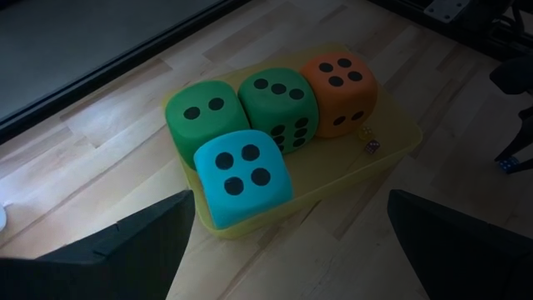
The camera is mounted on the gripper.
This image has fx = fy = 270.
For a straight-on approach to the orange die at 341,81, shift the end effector 7.2 centimeters to the right and 2.6 centimeters up.
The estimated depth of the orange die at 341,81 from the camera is 31.0 centimeters.
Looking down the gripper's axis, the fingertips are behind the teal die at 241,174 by 12.4 centimeters.
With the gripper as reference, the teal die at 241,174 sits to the left.
